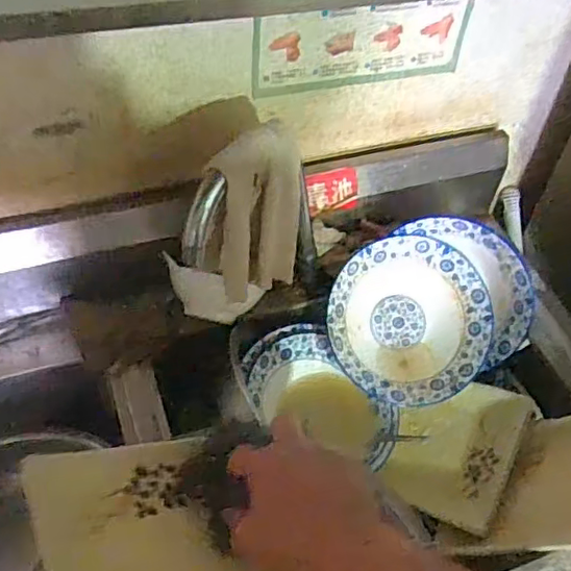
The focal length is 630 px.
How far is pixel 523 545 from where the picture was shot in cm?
69.7

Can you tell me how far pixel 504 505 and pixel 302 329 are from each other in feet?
1.130

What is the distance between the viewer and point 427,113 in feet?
2.909

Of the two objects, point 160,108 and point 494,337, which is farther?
point 494,337

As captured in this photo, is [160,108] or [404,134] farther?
[404,134]

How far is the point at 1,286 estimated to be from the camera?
2.664 ft

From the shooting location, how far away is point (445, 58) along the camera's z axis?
83.7 cm

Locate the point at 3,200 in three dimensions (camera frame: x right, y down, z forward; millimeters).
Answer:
(-332, -99, 751)

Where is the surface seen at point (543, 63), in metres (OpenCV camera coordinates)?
(0.371, -0.318, 0.907)

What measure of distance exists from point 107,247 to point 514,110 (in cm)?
63.1

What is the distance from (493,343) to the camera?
0.862 metres

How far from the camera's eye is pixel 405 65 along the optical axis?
0.822m

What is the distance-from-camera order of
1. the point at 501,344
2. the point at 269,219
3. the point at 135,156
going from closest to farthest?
the point at 269,219 < the point at 135,156 < the point at 501,344

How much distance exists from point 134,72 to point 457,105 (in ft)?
1.507

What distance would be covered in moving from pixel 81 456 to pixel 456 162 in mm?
698

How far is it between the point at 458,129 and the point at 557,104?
0.554ft

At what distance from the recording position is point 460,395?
2.879 feet

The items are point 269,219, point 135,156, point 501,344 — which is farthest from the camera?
point 501,344

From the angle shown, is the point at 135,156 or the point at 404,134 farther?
the point at 404,134

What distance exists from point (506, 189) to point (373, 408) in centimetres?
49.9

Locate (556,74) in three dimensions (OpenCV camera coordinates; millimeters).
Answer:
(402, -311, 933)

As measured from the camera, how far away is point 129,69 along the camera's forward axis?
68.3 cm

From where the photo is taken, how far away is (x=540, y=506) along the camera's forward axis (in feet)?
2.357
